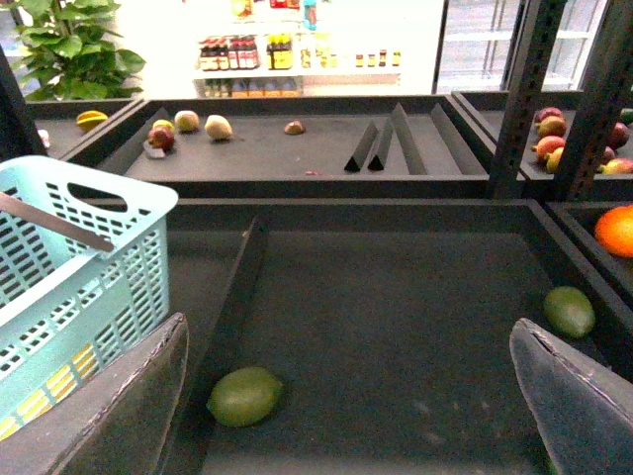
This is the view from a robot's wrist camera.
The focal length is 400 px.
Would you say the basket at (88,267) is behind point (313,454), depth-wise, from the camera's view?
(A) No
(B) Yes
A
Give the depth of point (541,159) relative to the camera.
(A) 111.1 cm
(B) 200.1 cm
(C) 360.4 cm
A
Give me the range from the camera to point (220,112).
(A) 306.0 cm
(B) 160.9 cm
B
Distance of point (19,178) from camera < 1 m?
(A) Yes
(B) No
A
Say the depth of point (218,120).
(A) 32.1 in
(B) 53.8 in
B
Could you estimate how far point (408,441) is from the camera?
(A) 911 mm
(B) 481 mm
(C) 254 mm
B
